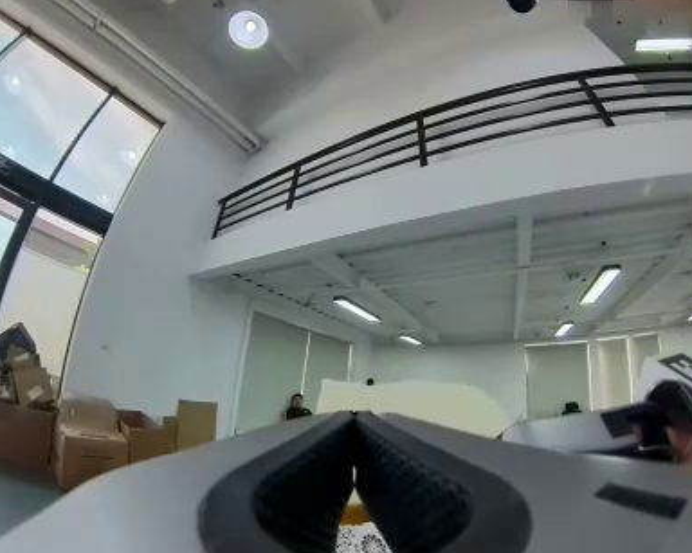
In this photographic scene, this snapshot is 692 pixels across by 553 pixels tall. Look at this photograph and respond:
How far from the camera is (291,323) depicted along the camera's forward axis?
5.184 m

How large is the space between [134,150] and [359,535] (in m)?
4.676

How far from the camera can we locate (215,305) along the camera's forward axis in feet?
12.324

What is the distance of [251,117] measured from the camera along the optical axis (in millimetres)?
4339

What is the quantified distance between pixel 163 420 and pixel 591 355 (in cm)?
842.2

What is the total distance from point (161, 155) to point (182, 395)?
10.815 feet

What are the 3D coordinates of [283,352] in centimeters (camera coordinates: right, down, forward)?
(-117.4, 143.0, 497.8)

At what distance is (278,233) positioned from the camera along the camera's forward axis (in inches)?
103.19

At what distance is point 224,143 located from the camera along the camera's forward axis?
4.197 m

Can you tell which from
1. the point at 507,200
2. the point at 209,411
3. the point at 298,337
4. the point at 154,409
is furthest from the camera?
the point at 298,337

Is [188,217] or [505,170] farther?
[188,217]

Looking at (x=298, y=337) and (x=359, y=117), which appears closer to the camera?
(x=359, y=117)

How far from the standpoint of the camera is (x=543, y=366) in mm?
5602

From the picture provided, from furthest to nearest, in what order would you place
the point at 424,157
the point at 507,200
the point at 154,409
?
the point at 154,409 > the point at 424,157 > the point at 507,200

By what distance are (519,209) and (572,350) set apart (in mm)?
6145

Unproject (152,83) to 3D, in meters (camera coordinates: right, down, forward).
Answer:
(-2.746, -2.761, 2.937)

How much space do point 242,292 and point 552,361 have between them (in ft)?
23.066

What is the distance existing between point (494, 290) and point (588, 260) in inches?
56.55

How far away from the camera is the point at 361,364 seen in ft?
22.425

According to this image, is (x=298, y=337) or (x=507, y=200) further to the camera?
(x=298, y=337)

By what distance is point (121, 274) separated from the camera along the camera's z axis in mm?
2701

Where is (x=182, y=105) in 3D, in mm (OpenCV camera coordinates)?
(-2441, -2584, 3367)

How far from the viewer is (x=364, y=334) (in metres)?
7.251
